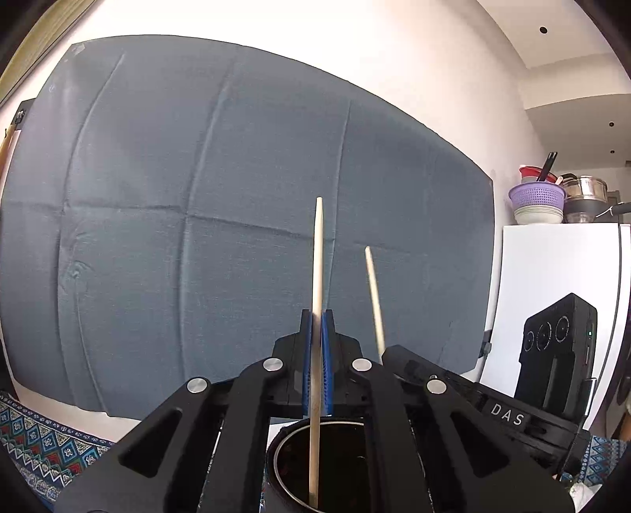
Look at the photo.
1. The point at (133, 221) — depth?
Around 23.6 centimeters
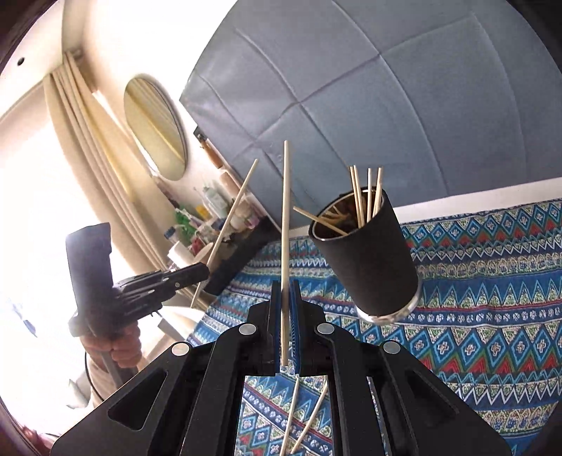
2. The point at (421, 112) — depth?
Around 27.0 centimeters
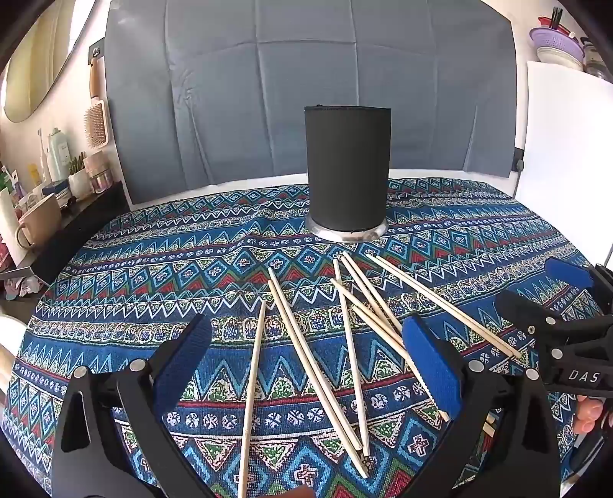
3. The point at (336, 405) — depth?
Around 13.1 centimeters
